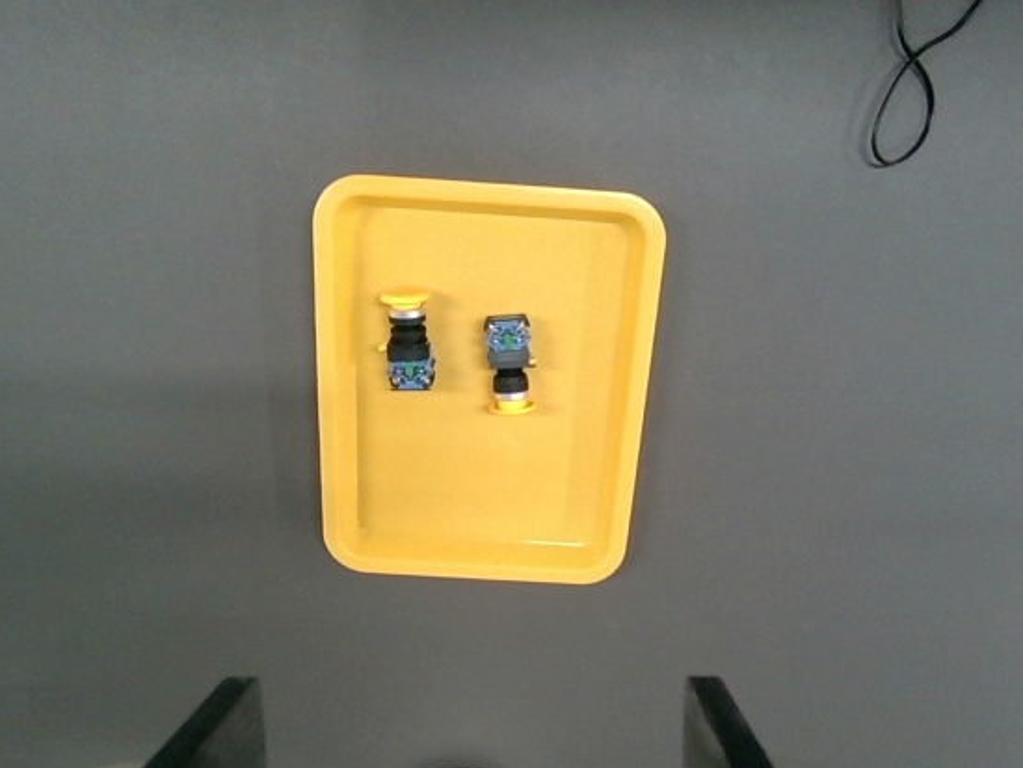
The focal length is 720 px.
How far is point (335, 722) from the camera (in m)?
0.736
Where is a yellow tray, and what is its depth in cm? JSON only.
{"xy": [467, 504], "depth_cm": 64.9}
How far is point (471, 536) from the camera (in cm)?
66.0
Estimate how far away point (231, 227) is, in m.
0.570
